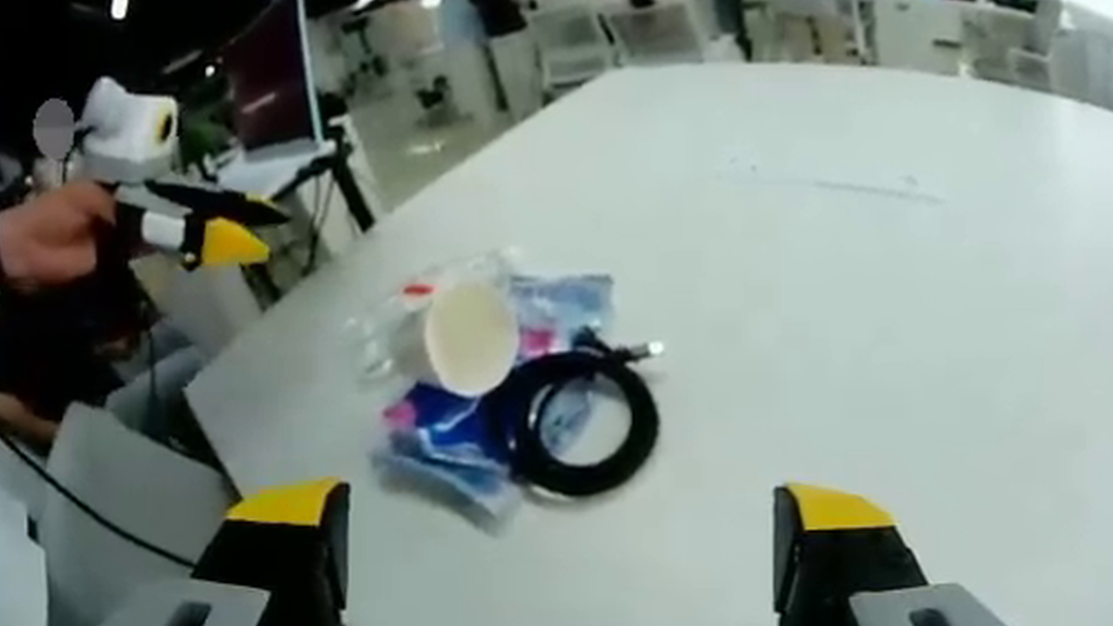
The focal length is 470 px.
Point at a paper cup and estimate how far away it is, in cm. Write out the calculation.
Location: (454, 345)
Edge pixels: (441, 386), (476, 282)
Size in pixels = sqrt((476 - 441)^2 + (386 - 282)^2) = 110 px
Real size ≈ 6.9 cm
Depth = focal length * real size / size in pixels = 470 * 6.9 / 110 = 29.5 cm
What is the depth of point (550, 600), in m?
0.20
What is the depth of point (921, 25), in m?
1.98
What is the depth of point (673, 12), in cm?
187.0
